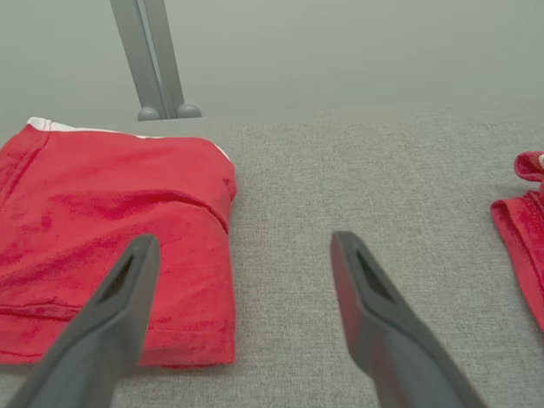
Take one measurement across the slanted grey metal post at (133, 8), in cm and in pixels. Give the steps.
Physical size ≈ 7.8 cm
Edges: (114, 14), (164, 1)
Apparent size = √((164 - 114)² + (14 - 1)²) = 52 px
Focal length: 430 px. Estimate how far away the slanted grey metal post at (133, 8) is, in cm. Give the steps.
Distance from the camera = focal length × physical size / apparent size = 430 × 7.8 / 52 = 64.5 cm
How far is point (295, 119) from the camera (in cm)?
39.7
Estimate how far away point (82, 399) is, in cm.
6.8
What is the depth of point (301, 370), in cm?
20.2
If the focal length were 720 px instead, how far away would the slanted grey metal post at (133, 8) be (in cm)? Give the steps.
Distance from the camera = focal length × physical size / apparent size = 720 × 7.8 / 52 = 108.0 cm
